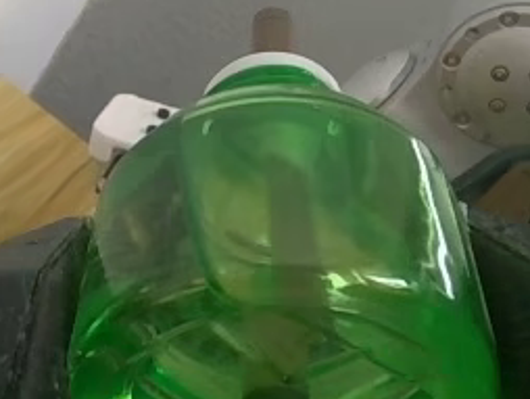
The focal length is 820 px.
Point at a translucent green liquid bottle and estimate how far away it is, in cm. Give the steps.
Pixel: (280, 351)
Opposite edges: (84, 289), (478, 289)
Size in pixels = 478 - 84 = 394 px
Physical size ≈ 3.9 cm
Depth = focal length · physical size / size in pixels = 820 · 3.9 / 394 = 8.1 cm
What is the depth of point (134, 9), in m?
0.768
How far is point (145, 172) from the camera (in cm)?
9.2
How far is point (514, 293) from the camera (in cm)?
8.1
